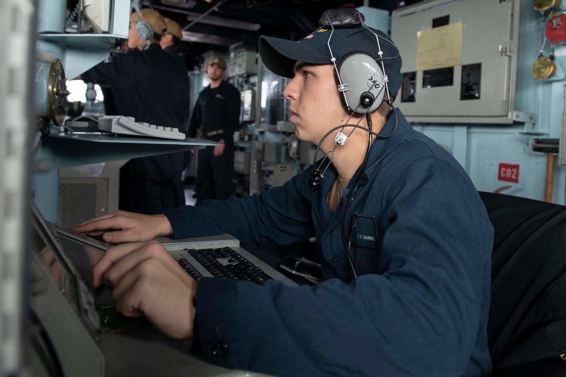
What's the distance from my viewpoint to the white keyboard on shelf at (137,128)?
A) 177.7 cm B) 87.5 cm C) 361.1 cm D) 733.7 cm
A
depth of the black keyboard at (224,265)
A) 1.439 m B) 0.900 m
A
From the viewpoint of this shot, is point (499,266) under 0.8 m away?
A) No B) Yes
A
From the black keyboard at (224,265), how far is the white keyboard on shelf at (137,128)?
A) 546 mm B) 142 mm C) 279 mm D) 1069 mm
A
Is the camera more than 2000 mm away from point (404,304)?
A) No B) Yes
A
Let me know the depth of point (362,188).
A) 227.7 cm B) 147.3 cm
B
